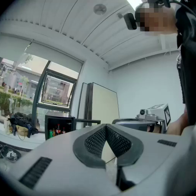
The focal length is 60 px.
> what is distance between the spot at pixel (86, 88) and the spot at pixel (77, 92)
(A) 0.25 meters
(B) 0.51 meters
(A) 0.25 meters
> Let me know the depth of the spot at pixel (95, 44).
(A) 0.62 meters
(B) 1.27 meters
(B) 1.27 meters
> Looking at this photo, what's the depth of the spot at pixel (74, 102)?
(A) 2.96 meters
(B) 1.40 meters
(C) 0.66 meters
(B) 1.40 meters
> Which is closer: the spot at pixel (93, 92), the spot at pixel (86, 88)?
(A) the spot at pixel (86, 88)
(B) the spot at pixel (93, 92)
(B) the spot at pixel (93, 92)
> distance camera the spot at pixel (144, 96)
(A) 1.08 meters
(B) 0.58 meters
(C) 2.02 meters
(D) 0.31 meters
(A) 1.08 meters
